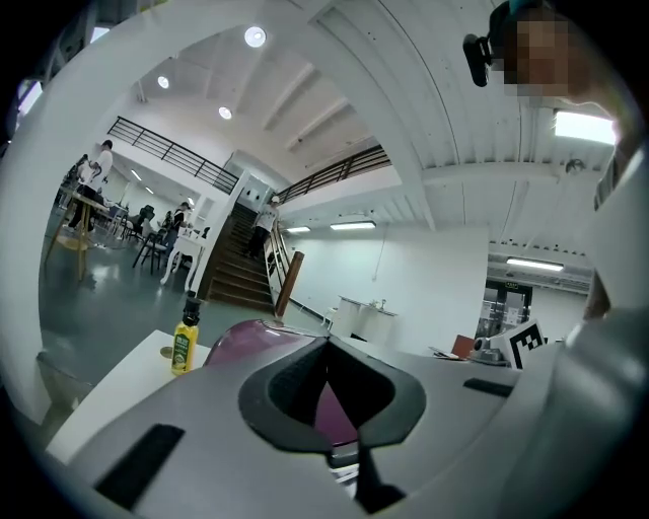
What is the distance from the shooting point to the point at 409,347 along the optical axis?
2172 mm

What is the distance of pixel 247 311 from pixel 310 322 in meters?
1.308

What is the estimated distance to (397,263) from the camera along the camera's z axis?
2.842 metres

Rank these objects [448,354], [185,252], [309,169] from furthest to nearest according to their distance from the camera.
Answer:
[309,169] → [185,252] → [448,354]

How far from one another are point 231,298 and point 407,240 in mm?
3421

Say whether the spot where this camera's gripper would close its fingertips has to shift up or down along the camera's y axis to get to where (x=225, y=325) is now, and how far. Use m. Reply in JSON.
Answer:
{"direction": "down", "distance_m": 0.712}

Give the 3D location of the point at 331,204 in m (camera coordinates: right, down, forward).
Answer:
(0.142, -1.161, 2.934)

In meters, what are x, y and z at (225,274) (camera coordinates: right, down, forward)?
(-1.842, 0.220, 2.586)

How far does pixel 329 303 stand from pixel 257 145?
711.7 cm

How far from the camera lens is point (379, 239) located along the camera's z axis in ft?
10.729

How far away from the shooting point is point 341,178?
3136 mm

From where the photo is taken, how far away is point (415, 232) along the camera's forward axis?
275.4 centimetres

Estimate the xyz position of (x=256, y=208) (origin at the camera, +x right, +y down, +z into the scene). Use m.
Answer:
(-3.424, -2.742, 7.133)

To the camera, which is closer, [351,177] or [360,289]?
[351,177]

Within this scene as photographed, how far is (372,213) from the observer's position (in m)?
3.131

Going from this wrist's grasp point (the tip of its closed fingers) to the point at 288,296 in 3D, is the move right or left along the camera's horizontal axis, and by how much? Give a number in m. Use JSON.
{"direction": "left", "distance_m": 0.678}

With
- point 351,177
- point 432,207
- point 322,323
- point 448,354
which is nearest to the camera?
point 448,354

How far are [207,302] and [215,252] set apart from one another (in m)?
0.747

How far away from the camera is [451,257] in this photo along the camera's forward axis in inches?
84.74

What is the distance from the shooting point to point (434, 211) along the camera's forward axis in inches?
87.90

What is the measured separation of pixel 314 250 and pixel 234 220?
2.793 metres

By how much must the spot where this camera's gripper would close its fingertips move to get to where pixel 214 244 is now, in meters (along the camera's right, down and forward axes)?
(-1.579, -0.308, 1.815)

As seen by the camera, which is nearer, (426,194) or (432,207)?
(426,194)

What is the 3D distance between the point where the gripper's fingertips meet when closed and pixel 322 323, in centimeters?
324.1

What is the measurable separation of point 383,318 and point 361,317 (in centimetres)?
73.2

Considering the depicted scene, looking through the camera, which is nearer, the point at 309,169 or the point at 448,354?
the point at 448,354

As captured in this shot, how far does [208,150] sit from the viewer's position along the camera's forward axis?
435.1 cm
